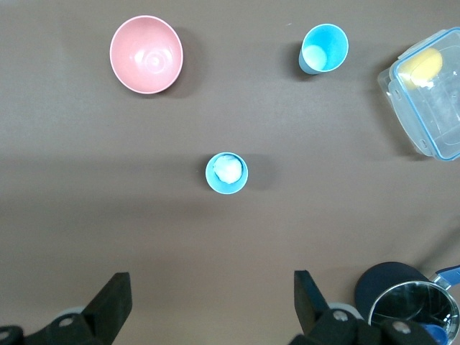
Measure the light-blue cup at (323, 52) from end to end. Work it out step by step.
Real size ≈ 8.7 cm
Edges: (323, 24), (323, 72)
Size in the image = 72 - 24 = 48 px
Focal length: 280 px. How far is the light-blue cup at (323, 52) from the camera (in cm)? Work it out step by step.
Distance = focal length × real size / size in the image = 280 × 8.7 / 48 = 50.8 cm
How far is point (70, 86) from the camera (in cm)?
56.4
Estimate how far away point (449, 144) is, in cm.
48.8
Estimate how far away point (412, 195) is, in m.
0.572
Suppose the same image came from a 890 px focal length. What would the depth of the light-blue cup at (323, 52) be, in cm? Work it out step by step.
Distance = focal length × real size / size in the image = 890 × 8.7 / 48 = 161.3 cm
